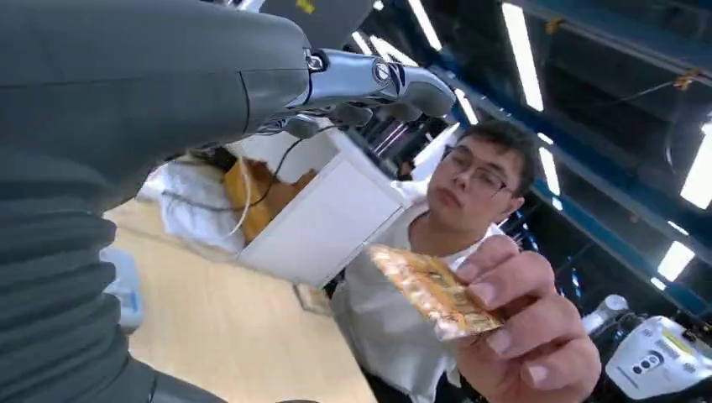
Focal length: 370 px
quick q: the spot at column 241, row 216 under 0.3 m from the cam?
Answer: nope
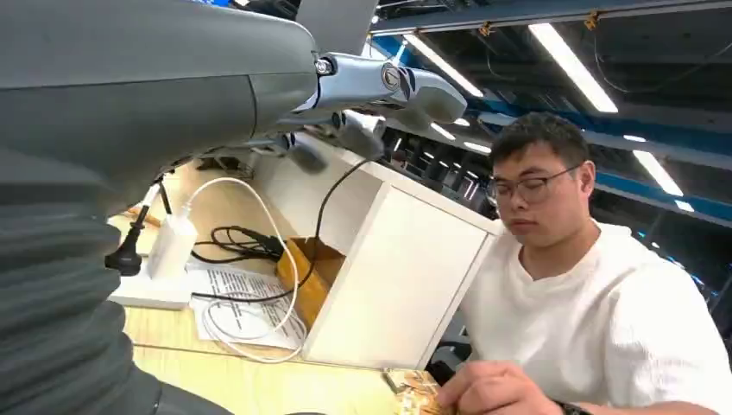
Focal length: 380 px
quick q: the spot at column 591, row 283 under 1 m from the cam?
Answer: yep
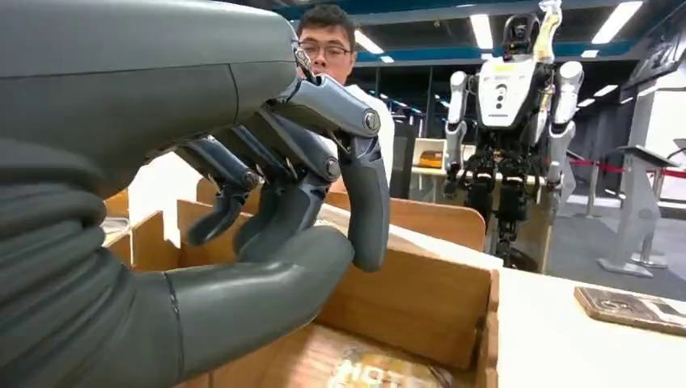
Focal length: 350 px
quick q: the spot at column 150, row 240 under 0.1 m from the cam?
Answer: nope
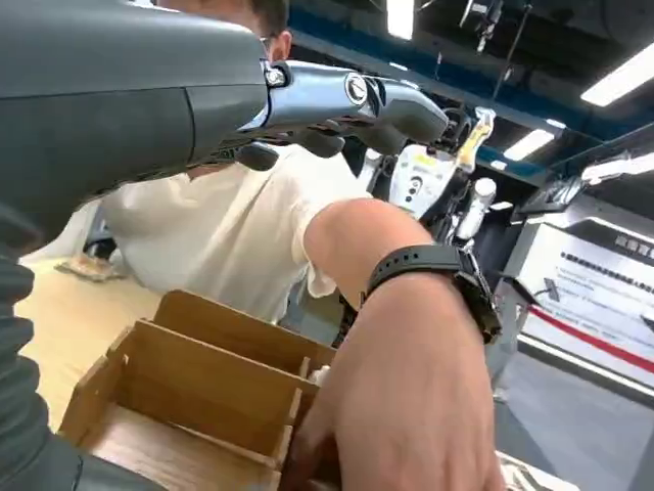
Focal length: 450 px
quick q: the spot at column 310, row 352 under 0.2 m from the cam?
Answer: nope
